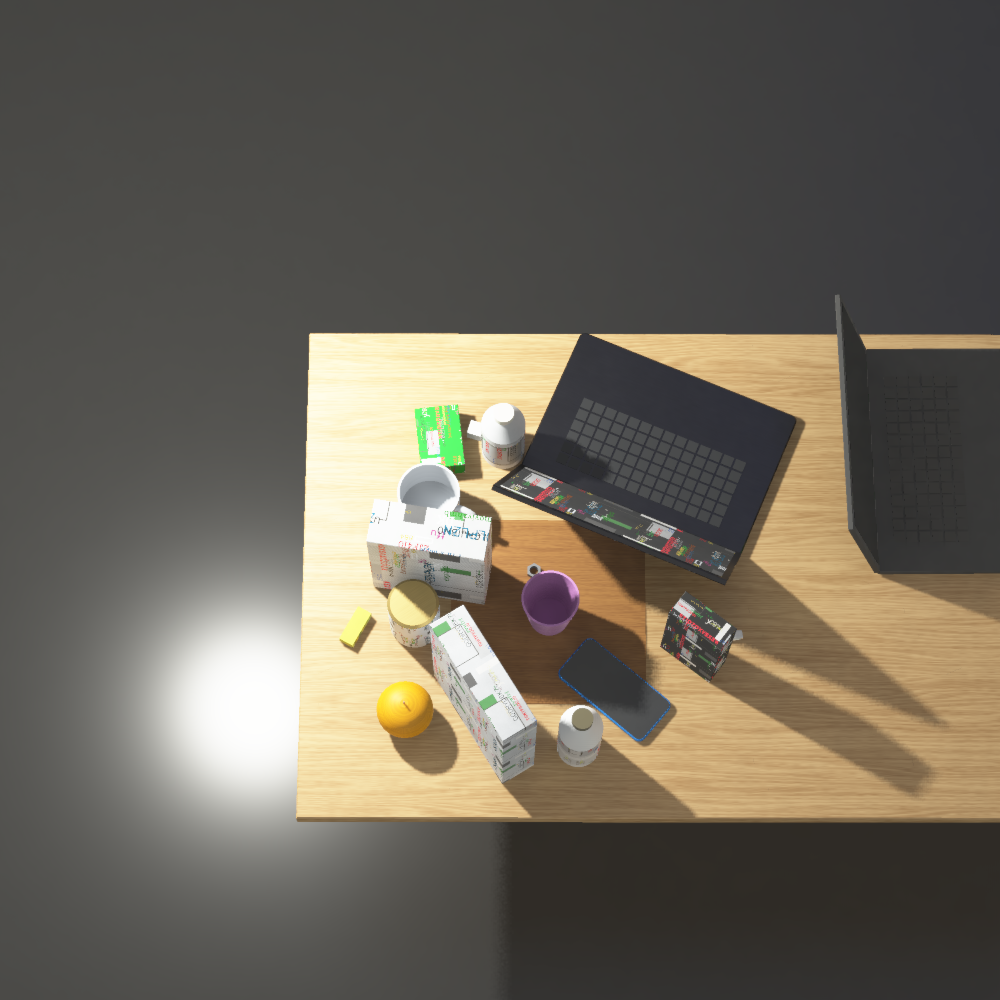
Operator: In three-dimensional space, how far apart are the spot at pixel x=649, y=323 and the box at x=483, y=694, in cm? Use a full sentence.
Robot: The distance separating the spot at pixel x=649, y=323 and the box at x=483, y=694 is roughly 148cm.
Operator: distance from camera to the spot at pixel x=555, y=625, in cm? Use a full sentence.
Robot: In camera coordinates, the spot at pixel x=555, y=625 has a depth of 339cm.
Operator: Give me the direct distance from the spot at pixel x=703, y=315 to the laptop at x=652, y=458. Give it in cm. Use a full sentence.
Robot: The distance of the spot at pixel x=703, y=315 from the laptop at x=652, y=458 is about 100cm.
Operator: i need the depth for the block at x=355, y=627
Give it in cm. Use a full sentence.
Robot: The distance between the camera and the block at x=355, y=627 comes out to 347cm.
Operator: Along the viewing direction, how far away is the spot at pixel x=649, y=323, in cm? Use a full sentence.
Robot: From the look of it, the spot at pixel x=649, y=323 is 449cm from the camera.
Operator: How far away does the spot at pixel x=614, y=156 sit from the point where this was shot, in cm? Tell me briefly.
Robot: The depth of the spot at pixel x=614, y=156 is 461cm.
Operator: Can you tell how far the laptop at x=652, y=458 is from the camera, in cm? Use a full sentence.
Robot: The laptop at x=652, y=458 has a depth from the camera of 356cm.
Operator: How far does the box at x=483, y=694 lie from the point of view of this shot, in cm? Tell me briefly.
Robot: From the lens, the box at x=483, y=694 is about 317cm away.
